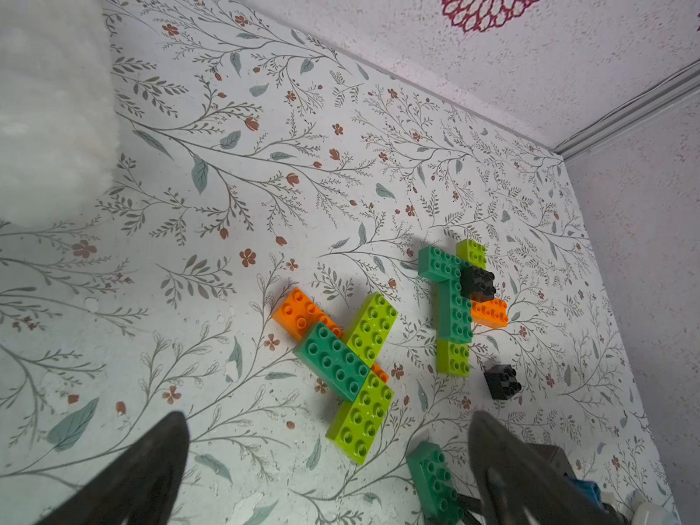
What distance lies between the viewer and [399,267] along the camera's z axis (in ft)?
1.222

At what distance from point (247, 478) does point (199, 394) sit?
0.243ft

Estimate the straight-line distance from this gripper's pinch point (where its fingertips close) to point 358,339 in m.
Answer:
0.185

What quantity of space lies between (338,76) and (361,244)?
0.809 ft

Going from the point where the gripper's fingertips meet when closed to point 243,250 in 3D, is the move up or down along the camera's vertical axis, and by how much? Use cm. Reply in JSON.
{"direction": "up", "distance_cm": 6.0}

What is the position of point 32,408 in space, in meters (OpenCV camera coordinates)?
(-0.212, 0.091, 0.183)

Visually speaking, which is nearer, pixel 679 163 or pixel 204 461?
pixel 204 461

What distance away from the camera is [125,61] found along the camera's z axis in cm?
27.6

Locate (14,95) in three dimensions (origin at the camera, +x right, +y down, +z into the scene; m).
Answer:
(-0.146, -0.069, 0.118)

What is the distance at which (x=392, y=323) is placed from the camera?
0.993 ft

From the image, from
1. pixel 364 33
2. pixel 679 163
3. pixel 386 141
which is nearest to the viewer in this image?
pixel 386 141

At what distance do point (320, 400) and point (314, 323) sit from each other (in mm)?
71

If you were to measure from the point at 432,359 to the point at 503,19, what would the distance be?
0.518m

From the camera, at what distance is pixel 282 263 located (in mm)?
298

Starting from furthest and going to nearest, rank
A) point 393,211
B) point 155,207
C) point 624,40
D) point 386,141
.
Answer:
point 624,40
point 386,141
point 393,211
point 155,207

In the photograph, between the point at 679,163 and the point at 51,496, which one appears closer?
the point at 51,496

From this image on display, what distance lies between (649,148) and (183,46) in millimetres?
886

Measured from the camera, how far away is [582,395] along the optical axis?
1.647 ft

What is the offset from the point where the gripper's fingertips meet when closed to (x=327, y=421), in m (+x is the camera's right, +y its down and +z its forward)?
(-0.017, 0.091, 0.181)

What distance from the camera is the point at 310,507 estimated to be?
249 millimetres

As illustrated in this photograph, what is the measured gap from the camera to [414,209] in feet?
1.376

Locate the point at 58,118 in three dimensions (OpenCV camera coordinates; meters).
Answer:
(-0.139, -0.065, 0.131)

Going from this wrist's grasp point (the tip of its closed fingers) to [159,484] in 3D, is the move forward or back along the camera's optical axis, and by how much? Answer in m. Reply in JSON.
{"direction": "back", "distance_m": 0.019}

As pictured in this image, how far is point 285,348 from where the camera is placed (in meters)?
0.276

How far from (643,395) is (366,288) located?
672 millimetres

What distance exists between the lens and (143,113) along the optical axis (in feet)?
0.890

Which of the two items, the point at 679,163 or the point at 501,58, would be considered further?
the point at 679,163
